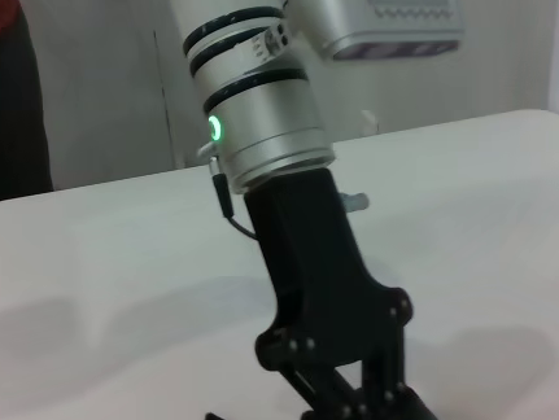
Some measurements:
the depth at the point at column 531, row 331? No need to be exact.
About 20 inches.
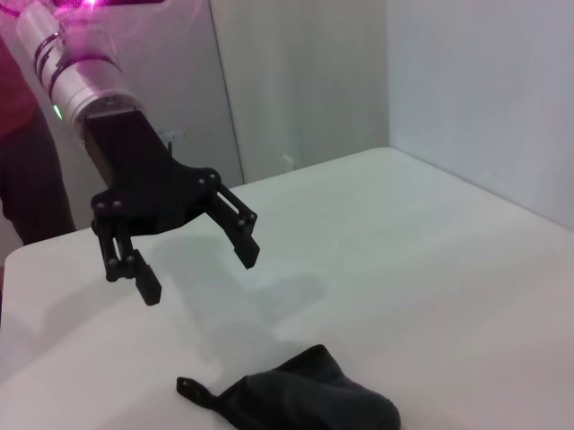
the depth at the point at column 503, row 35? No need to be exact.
About 24 inches.
